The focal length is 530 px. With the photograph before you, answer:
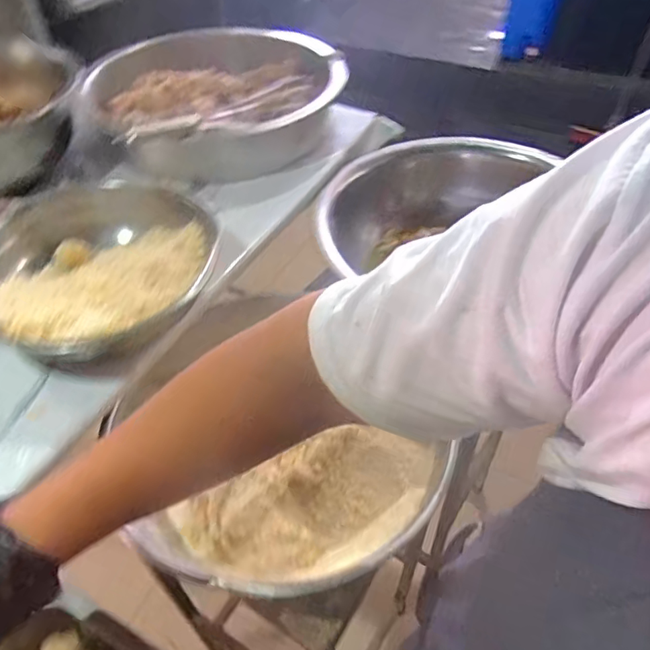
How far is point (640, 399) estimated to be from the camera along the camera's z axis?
0.167 metres

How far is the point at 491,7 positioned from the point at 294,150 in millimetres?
2080

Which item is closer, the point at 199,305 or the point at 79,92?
the point at 199,305

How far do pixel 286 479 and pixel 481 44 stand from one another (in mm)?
2121

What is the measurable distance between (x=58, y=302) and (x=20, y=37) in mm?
1440

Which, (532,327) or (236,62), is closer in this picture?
(532,327)

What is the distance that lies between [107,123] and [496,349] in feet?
2.174

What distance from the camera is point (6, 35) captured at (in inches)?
59.69

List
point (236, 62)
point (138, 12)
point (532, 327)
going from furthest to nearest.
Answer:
point (138, 12)
point (236, 62)
point (532, 327)

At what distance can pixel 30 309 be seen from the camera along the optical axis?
50.0cm

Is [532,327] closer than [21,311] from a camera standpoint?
Yes

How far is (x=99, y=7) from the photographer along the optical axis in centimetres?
166.1

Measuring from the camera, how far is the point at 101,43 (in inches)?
70.24

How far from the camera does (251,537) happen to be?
468 millimetres

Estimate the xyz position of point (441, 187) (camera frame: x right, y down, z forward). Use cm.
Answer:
(17.7, -21.0, 80.3)

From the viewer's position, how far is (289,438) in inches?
13.59

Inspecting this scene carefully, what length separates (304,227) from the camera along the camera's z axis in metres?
0.798

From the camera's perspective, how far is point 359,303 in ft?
0.902

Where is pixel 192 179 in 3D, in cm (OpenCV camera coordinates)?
(-17.5, -19.2, 69.7)

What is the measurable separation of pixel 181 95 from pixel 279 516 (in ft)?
1.901

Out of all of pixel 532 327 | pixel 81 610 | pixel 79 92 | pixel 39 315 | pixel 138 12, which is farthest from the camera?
pixel 138 12

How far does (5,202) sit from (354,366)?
58.6cm

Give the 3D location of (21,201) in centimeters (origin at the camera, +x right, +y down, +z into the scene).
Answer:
(-37.9, -15.4, 65.9)
